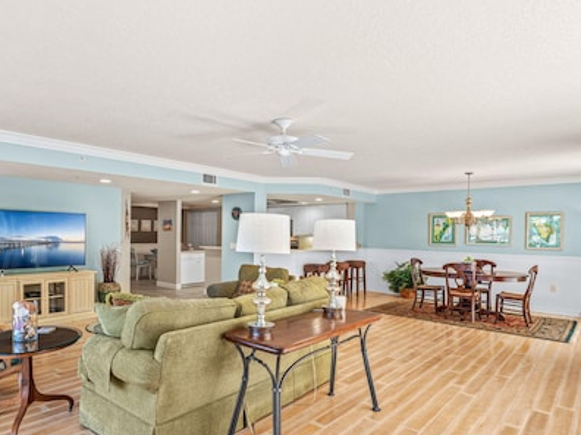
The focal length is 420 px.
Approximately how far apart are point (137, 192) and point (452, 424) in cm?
579

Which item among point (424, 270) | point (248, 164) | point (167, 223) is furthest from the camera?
point (167, 223)

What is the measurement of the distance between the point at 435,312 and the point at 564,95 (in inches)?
178

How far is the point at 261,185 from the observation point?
7.24 metres

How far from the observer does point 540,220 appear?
26.2 ft

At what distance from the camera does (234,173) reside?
661cm

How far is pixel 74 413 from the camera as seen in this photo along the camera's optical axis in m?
2.81

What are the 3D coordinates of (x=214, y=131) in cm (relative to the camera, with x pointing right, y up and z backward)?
(-76, 85, -405)

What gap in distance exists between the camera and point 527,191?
26.6ft

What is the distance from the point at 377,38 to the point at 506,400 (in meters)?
3.03

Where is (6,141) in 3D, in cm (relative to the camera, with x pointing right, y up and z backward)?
(-291, 79, -393)

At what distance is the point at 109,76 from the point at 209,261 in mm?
7755

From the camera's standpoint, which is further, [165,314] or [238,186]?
[238,186]

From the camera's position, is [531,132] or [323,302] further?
[531,132]

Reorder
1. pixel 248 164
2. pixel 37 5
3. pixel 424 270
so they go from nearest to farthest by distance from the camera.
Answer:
pixel 37 5
pixel 248 164
pixel 424 270

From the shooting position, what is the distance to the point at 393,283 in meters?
8.97

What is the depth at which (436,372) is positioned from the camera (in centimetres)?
419

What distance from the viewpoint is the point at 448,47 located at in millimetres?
2438

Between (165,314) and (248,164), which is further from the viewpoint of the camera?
(248,164)

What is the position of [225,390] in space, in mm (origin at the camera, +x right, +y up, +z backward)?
(-421, -1091, -2578)

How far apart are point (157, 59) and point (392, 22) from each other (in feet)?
4.24

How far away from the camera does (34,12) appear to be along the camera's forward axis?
5.99 feet

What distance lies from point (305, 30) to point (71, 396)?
3.10 meters
